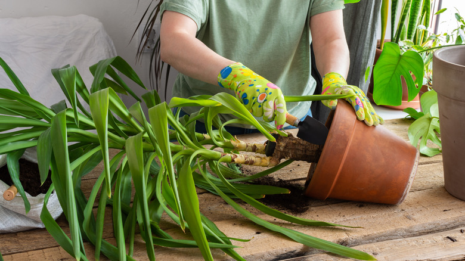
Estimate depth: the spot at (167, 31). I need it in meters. 1.48 m.
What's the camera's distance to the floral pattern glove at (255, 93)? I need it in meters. 1.25 m.
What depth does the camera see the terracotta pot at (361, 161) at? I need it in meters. 1.18 m.
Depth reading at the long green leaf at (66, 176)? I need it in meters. 0.97 m.
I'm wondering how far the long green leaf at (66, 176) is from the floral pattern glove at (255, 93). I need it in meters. 0.48 m.
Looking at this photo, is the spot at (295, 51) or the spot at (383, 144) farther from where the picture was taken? The spot at (295, 51).
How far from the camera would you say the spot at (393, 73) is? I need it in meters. 1.36 m.
